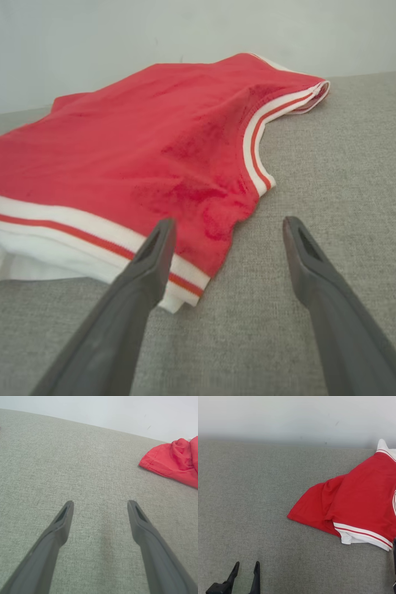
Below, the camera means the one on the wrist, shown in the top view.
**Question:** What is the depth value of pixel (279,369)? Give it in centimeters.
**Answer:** about 10.0 cm

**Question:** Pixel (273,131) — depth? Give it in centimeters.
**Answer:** about 22.9 cm

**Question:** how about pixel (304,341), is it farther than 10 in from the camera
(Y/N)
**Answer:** N

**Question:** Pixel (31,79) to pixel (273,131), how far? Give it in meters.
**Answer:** about 0.548 m

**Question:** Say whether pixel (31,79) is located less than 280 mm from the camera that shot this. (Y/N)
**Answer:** N

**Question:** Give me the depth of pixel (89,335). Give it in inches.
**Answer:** about 2.5 in

